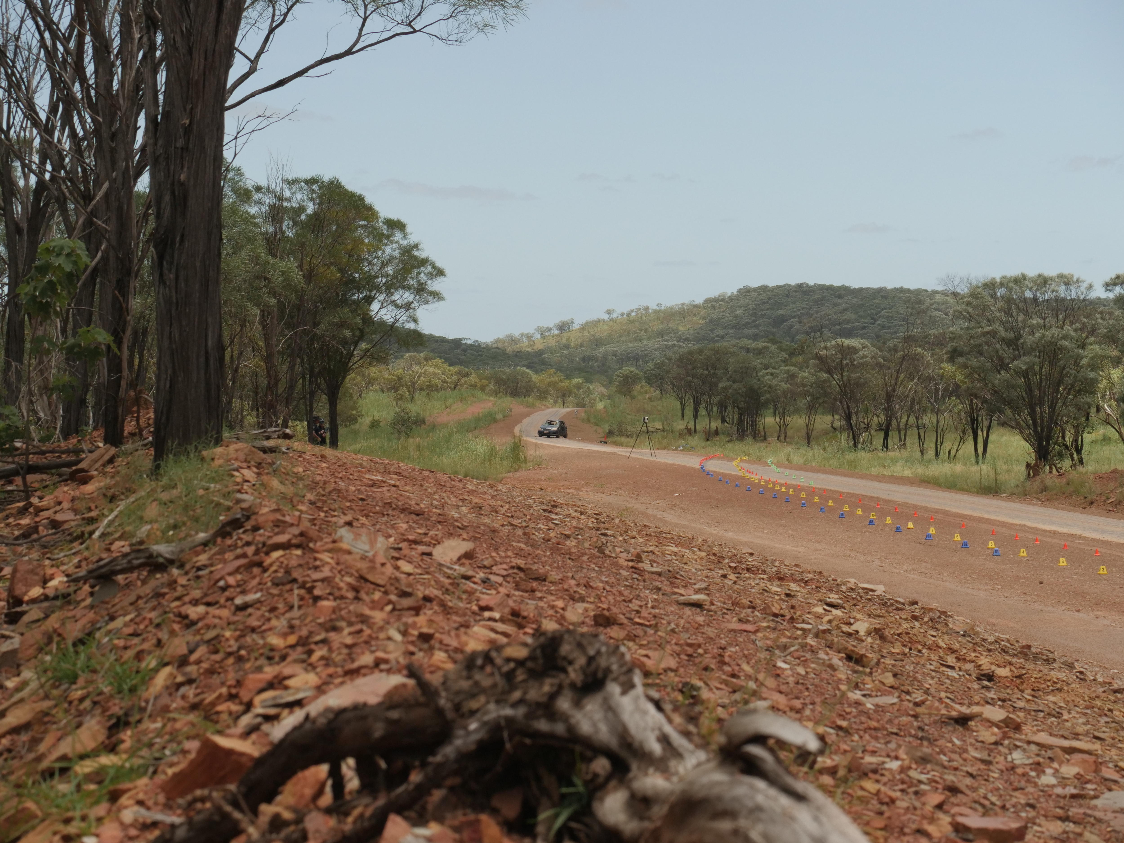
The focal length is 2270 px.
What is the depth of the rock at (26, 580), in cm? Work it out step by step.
Endpoints: (23, 558), (13, 607)
Actual span ≈ 14.9 cm
Apparent span = √((23 − 13)² + (607 − 558)²) = 50 px
Depth = focal length × actual span / apparent span = 2270 × 14.9 / 50 = 676.5 cm
